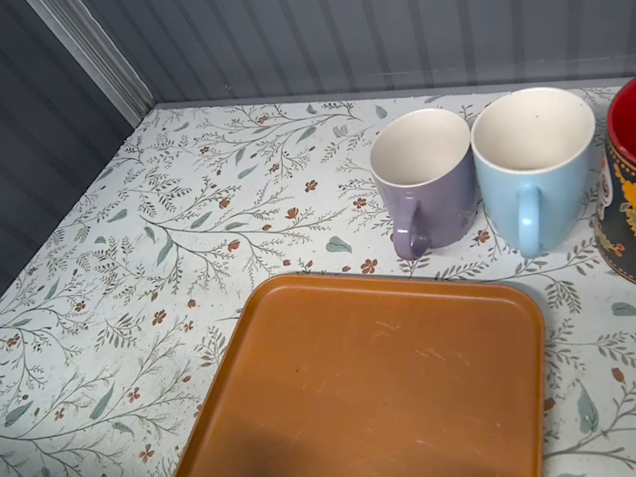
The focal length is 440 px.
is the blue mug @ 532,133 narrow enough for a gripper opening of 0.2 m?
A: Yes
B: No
A: Yes
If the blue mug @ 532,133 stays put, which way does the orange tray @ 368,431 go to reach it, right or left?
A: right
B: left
A: right
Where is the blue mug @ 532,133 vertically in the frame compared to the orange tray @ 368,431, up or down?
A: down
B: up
B: up
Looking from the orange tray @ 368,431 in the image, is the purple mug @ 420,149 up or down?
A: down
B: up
B: up
